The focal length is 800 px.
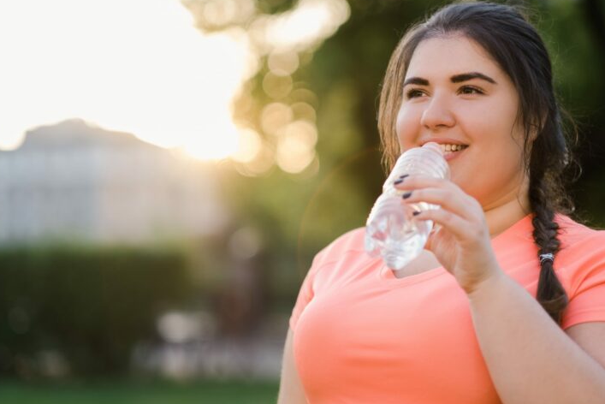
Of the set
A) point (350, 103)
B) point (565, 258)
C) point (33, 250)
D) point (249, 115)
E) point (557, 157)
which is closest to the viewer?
point (565, 258)

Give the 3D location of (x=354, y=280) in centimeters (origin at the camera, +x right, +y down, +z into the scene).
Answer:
(14, 22, 222)

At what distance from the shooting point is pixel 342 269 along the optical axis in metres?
2.35

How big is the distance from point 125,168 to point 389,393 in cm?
6273

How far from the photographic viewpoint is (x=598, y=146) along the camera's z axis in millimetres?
6250

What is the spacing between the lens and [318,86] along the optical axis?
8.70 metres

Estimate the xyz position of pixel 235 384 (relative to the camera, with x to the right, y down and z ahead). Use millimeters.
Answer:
(-1116, 3055, 13401)

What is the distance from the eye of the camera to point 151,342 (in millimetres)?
13955

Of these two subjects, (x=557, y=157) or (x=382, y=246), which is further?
(x=557, y=157)

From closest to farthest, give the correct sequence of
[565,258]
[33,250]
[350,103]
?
[565,258] < [350,103] < [33,250]

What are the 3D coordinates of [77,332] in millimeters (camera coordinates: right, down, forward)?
(-3779, 2191, 13467)

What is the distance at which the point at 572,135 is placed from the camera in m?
3.42

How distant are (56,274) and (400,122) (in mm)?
12324

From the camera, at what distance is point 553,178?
2.38 m

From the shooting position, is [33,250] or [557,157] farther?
[33,250]

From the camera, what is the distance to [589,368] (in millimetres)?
1695

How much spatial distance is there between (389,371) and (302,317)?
362 mm

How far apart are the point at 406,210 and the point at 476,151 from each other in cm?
36

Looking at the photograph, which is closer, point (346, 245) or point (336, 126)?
point (346, 245)

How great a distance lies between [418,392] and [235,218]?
30.6 metres

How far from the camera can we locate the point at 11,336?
1364 centimetres

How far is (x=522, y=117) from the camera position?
7.01ft

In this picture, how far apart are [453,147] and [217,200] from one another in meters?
37.3
